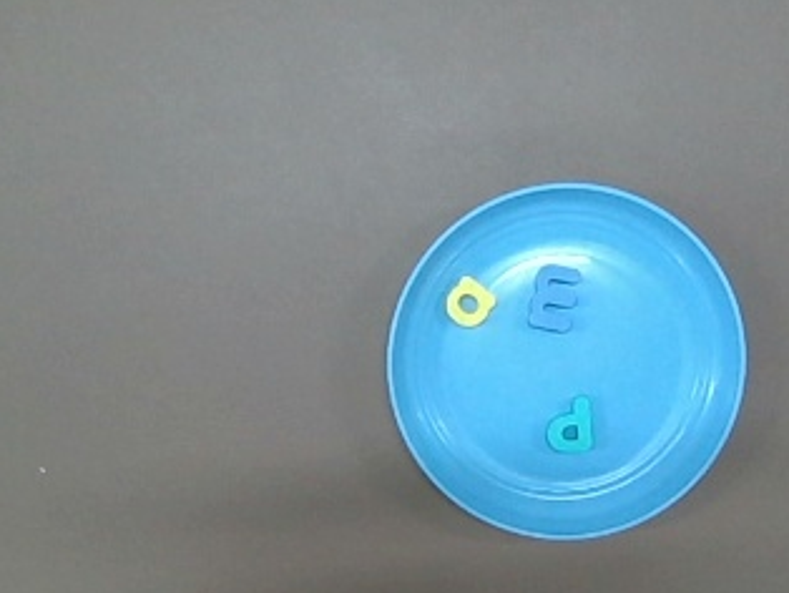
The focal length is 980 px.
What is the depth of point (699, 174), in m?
0.55
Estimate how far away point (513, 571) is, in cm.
57.1
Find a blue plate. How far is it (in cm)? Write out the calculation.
Location: (569, 327)
Edge pixels: (388, 361), (745, 361)
Apparent size = 745 - 388 = 357 px
Real size: about 19.6 cm
Distance from the camera = focal length * real size / apparent size = 980 * 19.6 / 357 = 53.8 cm
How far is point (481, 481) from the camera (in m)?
0.55
